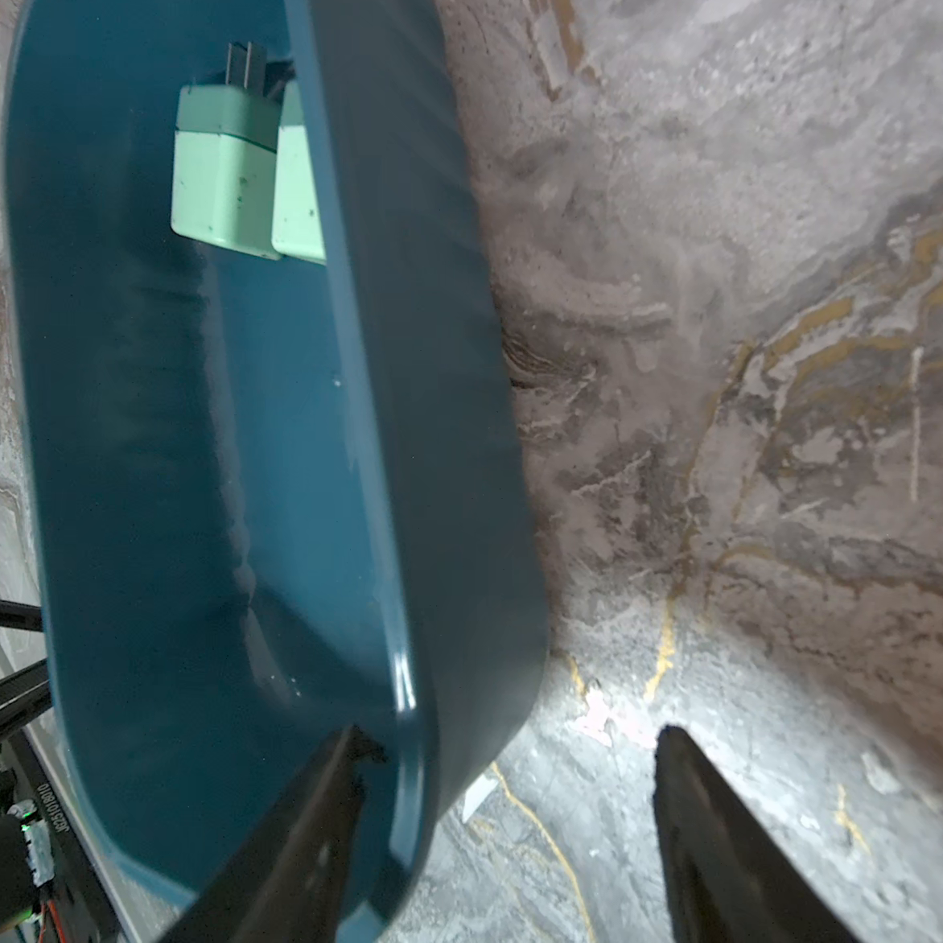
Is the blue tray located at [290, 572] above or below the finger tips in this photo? In the photo, the blue tray located at [290, 572] is above the finger tips.
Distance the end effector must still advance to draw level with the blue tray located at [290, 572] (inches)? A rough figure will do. 4 inches ahead.
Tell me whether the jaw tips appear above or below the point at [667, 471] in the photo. In the photo, the jaw tips are below the point at [667, 471].
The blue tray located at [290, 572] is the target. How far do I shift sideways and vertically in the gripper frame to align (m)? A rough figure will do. It's 0.09 meters left and 0.04 meters down in the gripper's frame.
